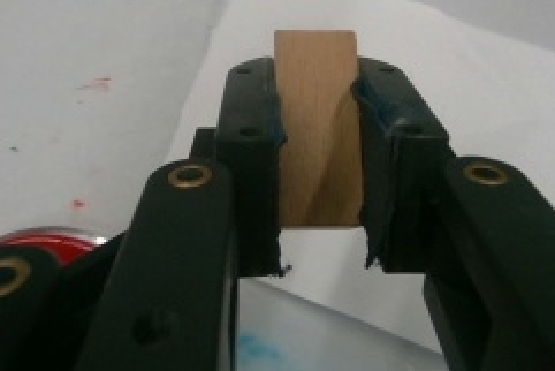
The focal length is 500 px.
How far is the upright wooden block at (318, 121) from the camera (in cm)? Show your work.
Real size: about 4.0 cm
Endpoints: (316, 32), (322, 227)
Size in the image = sqrt((322 - 316)^2 + (227 - 32)^2) = 195 px
Depth = focal length * real size / size in the image = 500 * 4.0 / 195 = 10.3 cm
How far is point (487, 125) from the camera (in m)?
0.16
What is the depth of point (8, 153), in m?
0.17
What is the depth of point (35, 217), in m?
0.16
